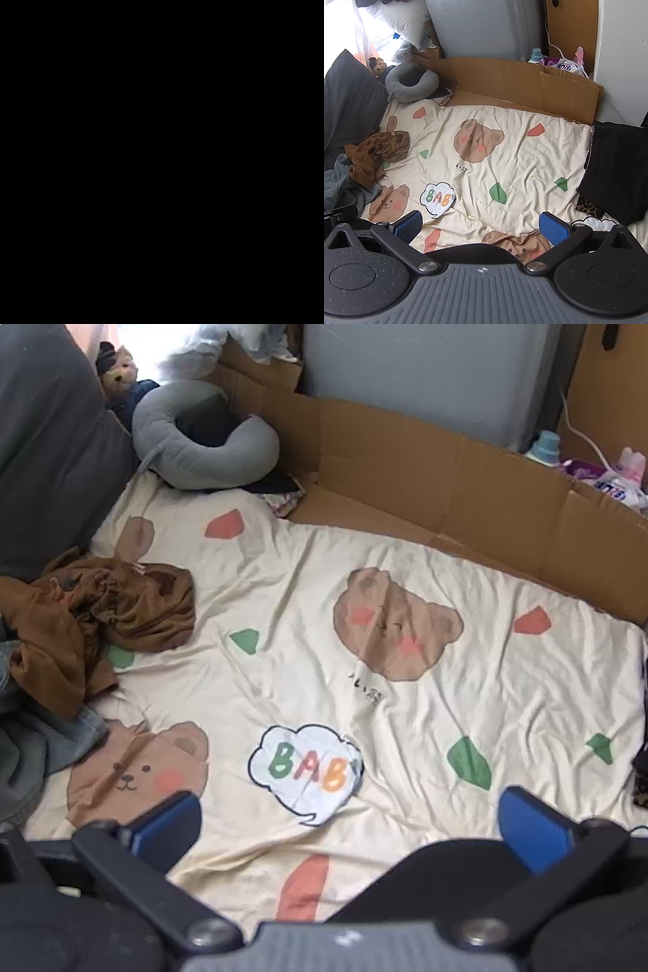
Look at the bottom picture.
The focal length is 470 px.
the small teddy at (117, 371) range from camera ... 73 cm.
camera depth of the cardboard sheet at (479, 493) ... 78 cm.
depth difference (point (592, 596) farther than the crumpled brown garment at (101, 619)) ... 13 cm.
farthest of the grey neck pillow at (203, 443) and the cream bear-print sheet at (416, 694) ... The grey neck pillow.
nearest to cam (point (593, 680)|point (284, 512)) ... Point (593, 680).
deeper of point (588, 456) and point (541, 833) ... Point (588, 456).
